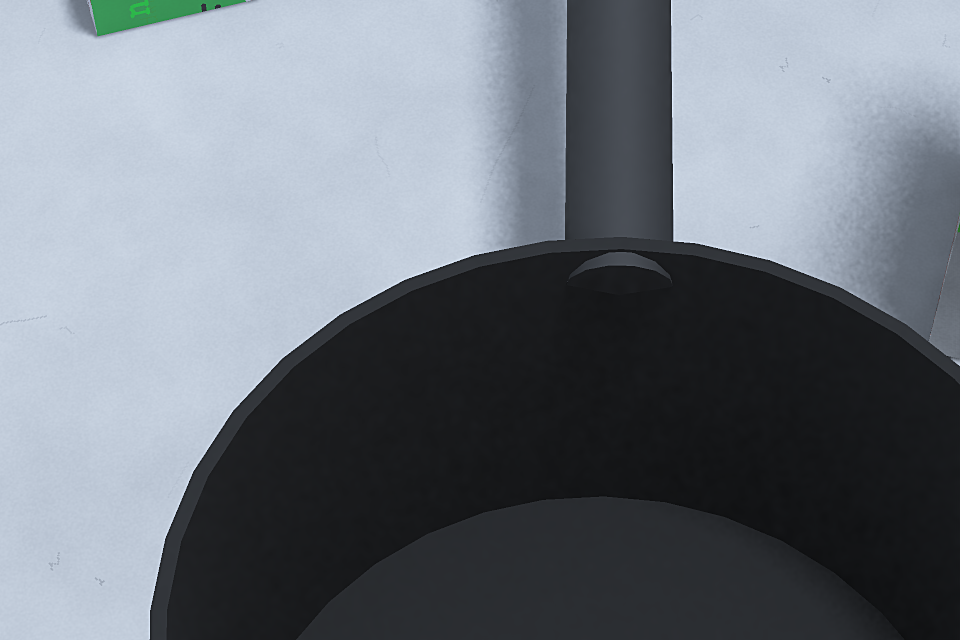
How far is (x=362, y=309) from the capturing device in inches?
18.78

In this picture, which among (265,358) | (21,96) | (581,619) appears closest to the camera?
(581,619)

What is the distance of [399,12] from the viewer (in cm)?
64.7

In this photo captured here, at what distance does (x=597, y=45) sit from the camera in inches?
19.93

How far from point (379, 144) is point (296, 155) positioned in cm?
2.1

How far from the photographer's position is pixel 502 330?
50.2 cm

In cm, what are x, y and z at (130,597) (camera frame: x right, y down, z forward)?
(-7.8, 6.2, 54.8)

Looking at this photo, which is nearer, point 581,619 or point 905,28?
point 581,619

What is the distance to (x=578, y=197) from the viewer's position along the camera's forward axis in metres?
0.495

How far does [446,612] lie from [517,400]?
5.3cm

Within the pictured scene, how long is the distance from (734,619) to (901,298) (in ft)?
0.329

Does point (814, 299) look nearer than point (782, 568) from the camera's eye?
Yes

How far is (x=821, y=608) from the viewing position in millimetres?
542

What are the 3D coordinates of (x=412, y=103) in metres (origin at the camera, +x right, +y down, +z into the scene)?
(-0.017, -0.055, 0.630)

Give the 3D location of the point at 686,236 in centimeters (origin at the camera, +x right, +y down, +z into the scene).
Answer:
(5.1, -2.1, 60.5)

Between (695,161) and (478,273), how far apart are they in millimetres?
148

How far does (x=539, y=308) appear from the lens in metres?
0.499

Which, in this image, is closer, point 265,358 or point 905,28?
point 265,358

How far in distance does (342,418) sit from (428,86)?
159 millimetres

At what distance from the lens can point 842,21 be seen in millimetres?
645

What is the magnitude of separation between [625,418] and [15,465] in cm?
14.4

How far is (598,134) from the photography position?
19.60 inches

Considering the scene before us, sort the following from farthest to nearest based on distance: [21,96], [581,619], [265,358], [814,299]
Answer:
[21,96] > [265,358] > [581,619] > [814,299]
